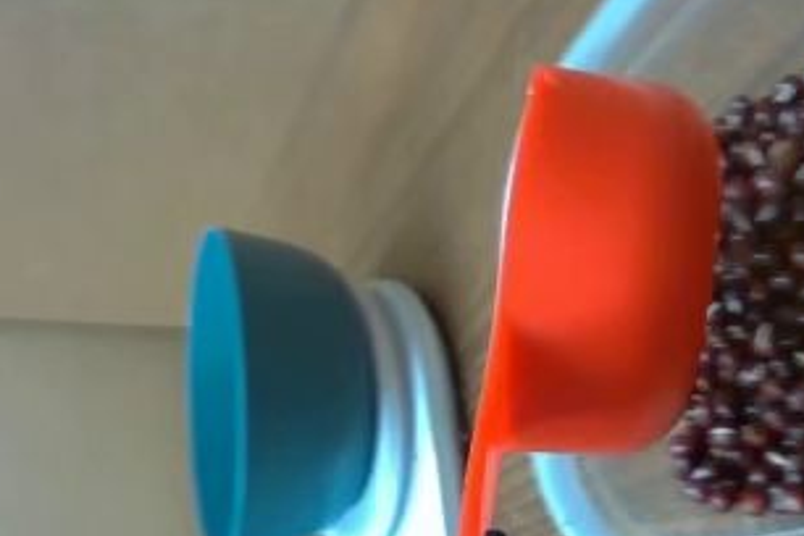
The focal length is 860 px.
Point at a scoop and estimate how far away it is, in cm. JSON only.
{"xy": [610, 222], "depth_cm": 11.3}
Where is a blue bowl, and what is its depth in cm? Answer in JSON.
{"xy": [282, 400], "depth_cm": 35.3}
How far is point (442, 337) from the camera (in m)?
0.429
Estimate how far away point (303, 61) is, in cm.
63.0
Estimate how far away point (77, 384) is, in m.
1.134
